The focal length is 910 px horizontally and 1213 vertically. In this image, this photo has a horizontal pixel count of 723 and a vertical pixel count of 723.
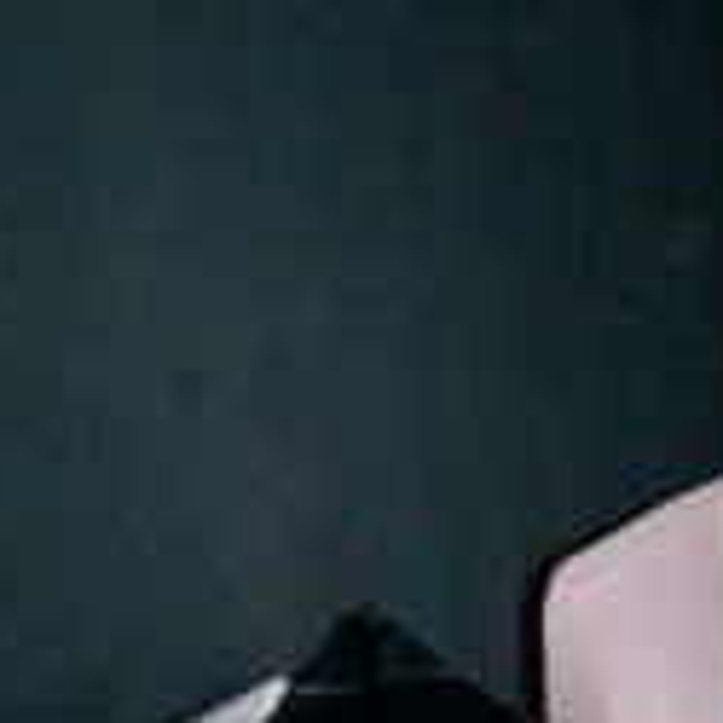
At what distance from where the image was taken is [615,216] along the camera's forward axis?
375mm

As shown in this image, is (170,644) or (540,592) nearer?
(170,644)

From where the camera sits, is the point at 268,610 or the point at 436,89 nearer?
the point at 268,610

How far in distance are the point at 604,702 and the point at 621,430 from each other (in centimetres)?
8.2

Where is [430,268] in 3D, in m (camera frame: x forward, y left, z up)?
(0.294, -0.022, 0.021)

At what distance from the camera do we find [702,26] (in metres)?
0.438

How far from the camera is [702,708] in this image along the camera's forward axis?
0.403 m

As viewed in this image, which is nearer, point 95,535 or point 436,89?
point 95,535

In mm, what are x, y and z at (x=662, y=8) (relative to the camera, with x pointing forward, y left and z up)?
(412, -131, 114)

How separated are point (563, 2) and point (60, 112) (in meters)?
0.215

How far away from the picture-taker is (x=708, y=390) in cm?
42.5

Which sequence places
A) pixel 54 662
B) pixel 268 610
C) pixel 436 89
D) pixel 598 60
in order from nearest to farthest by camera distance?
pixel 54 662 → pixel 268 610 → pixel 436 89 → pixel 598 60

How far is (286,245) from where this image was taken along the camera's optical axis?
253mm

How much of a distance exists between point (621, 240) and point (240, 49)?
0.627 feet

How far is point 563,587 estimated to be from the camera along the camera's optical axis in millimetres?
327

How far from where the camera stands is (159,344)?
22.2cm

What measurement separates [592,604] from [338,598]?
5.09 inches

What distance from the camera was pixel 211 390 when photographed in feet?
0.761

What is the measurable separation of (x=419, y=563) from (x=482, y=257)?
3.28 inches

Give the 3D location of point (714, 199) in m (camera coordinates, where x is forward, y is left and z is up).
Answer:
(0.438, -0.166, 0.056)

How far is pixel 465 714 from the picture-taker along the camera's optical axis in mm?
104

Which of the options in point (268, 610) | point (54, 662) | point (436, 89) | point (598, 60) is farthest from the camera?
point (598, 60)

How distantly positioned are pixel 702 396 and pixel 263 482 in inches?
10.13
